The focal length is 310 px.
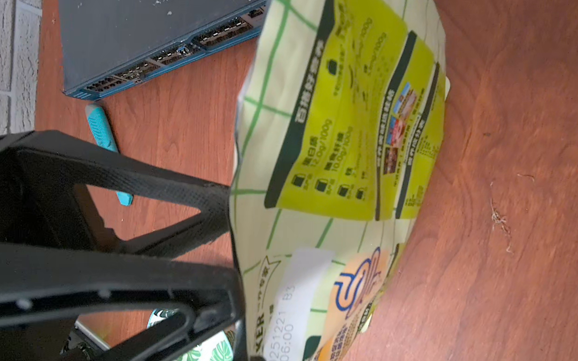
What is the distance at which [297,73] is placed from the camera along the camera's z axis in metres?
0.095

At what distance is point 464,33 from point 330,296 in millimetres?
218

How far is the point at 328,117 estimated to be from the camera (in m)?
0.109

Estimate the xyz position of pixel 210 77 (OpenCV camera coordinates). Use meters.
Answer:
(-0.092, -0.109, 0.357)

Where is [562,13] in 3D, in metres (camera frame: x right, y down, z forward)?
(0.174, -0.099, 0.232)

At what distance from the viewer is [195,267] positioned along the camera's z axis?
0.278 feet

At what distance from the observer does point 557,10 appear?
0.765ft

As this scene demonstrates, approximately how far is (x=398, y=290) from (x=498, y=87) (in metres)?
0.158

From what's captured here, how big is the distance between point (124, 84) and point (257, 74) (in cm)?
39.1

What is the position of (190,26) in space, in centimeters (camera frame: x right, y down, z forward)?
(-10.1, -14.4, 31.4)

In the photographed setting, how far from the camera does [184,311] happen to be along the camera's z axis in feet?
0.279

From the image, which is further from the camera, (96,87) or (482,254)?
(96,87)

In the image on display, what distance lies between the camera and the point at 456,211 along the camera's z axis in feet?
0.832

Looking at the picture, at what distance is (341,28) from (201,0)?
0.256 meters

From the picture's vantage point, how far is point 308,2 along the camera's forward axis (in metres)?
0.092

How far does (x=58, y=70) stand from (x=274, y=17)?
58.8cm

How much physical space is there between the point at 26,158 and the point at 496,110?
281 millimetres

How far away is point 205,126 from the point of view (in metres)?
0.359

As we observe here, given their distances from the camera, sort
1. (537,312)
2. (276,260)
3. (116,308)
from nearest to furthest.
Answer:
(116,308)
(276,260)
(537,312)

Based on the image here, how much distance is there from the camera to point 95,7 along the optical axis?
38.3cm

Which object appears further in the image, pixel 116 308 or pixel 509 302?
pixel 509 302

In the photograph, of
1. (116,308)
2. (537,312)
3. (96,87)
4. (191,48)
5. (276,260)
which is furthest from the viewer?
(96,87)

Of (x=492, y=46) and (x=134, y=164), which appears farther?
(x=492, y=46)
